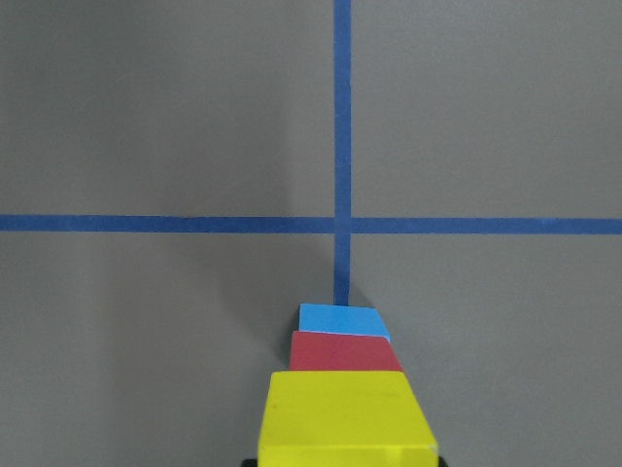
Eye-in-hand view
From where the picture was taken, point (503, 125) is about 269 millimetres away.
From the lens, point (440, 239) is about 278 millimetres away.
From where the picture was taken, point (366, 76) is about 263 millimetres away.
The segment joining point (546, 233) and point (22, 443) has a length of 360 millimetres.
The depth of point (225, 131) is 266 millimetres.
